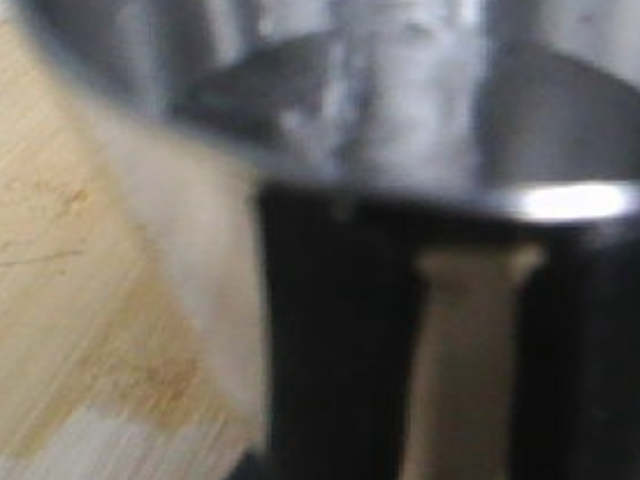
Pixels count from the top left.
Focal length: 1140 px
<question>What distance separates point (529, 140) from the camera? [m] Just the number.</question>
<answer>0.114</answer>
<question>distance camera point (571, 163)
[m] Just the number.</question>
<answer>0.112</answer>
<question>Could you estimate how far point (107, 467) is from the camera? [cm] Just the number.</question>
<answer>20.3</answer>
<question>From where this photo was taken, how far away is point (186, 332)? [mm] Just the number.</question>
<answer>231</answer>
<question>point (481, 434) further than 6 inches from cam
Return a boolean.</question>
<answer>false</answer>
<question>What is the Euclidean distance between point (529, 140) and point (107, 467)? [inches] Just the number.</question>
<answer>4.6</answer>
